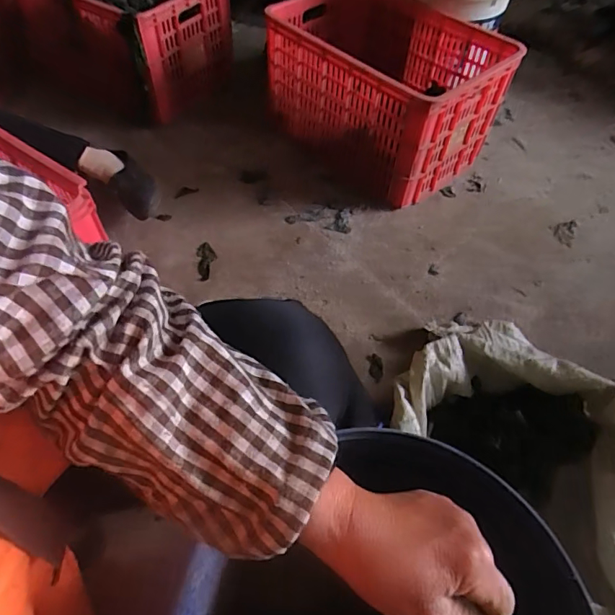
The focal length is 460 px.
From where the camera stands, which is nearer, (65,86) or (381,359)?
(381,359)

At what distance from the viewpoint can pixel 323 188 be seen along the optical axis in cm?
122.4

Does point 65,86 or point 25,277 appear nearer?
point 25,277

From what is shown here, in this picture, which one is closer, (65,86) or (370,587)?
(370,587)

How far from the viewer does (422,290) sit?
99.9 centimetres

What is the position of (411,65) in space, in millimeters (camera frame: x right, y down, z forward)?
(286, -666, 1259)

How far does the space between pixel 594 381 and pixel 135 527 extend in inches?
27.69

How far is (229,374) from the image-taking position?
274 mm

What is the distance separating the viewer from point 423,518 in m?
0.274

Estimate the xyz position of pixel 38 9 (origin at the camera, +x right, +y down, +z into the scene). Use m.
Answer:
(-0.711, -0.788, 1.182)

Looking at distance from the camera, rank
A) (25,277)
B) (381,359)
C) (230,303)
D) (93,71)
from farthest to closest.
(93,71) → (381,359) → (230,303) → (25,277)

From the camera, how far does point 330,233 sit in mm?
1088

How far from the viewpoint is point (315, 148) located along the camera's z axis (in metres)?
1.215

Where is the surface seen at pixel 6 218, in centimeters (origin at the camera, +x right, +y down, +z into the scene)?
(-13.9, -4.1, 20.9)

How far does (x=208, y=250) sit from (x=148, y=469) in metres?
0.805

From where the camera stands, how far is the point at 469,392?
0.736 metres

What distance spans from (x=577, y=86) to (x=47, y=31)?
1.611m

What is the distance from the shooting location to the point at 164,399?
0.254 m

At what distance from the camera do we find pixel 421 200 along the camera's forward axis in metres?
1.164

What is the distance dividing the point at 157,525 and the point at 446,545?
0.577 metres

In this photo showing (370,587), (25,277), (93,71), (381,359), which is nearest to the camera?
(25,277)

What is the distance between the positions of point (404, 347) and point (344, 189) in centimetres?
48.5

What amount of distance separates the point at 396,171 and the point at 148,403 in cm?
91.8
